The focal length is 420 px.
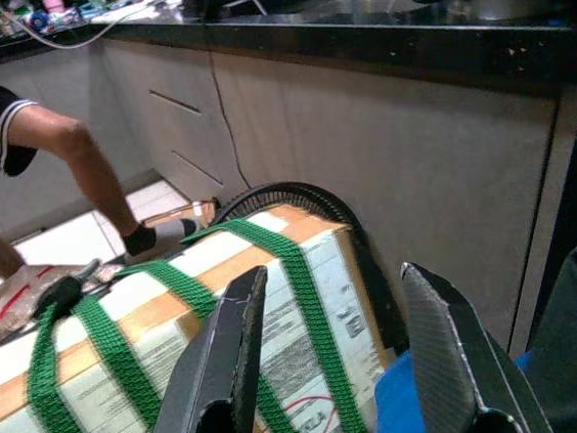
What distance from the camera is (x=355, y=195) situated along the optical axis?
2.266ft

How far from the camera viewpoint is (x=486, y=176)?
46.5 centimetres

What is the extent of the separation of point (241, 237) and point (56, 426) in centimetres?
16.0

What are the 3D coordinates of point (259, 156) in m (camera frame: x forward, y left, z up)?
(0.919, 0.063, 0.133)

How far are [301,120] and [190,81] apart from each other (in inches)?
17.18

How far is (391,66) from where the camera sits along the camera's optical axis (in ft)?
1.657

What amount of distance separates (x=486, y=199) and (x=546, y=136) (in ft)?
0.338

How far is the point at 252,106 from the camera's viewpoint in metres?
0.848

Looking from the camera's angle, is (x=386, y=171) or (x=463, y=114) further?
(x=386, y=171)

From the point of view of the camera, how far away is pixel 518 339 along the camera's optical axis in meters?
0.515

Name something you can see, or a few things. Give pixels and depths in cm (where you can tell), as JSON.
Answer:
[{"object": "cardboard box", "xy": [145, 341], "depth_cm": 23.4}, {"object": "black worktop", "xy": [361, 35]}]

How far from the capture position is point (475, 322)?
8.1 cm

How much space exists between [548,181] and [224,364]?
429mm

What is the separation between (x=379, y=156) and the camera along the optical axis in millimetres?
599

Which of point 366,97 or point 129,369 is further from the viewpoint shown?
point 366,97

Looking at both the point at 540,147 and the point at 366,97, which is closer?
the point at 540,147

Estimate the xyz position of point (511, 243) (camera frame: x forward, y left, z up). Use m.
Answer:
(0.476, -0.254, -0.030)

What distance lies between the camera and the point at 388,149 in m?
0.577
